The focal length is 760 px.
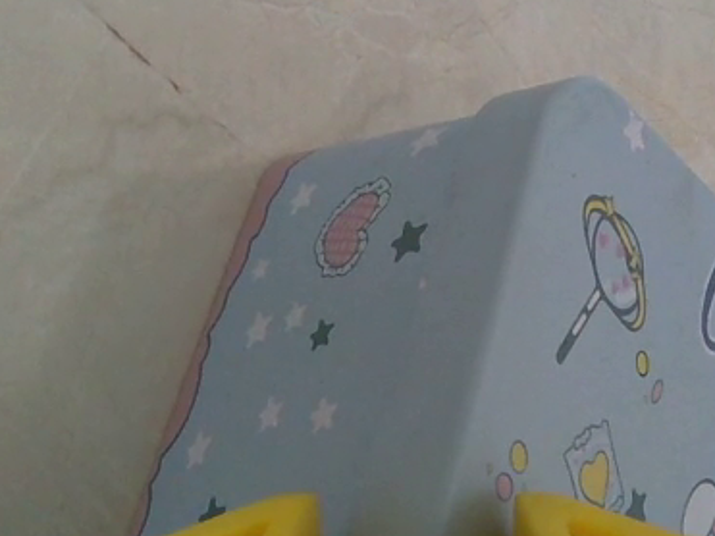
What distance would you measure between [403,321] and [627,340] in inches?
1.33

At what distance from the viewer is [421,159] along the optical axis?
0.122m

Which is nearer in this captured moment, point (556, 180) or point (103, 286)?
point (556, 180)

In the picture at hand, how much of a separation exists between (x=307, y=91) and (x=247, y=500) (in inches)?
3.50

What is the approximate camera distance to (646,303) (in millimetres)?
114

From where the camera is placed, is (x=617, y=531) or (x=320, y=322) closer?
(x=617, y=531)

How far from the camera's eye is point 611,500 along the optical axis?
10.6 cm

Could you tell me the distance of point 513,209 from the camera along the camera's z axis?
0.099 meters

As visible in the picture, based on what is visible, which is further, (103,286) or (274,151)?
(274,151)

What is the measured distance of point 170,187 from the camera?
0.477 feet

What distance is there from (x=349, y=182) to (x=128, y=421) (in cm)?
5.9

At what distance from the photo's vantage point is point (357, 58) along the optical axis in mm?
175

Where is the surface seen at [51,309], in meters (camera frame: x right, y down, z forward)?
(-0.052, 0.007, 0.132)

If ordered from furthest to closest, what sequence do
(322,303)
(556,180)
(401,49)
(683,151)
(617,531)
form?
(683,151)
(401,49)
(322,303)
(556,180)
(617,531)

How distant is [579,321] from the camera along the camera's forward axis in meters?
0.103

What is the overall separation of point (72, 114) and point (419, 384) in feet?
0.263

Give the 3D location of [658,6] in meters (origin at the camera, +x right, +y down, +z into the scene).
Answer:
(0.109, -0.095, 0.264)

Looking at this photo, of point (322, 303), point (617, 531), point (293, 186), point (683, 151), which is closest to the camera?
point (617, 531)

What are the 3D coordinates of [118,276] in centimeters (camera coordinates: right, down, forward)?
(-4.3, 0.1, 13.9)

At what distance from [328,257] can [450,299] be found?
0.110 ft

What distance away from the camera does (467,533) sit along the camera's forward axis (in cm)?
8.7

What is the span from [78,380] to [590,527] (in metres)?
0.092

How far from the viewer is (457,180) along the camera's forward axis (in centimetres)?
11.1
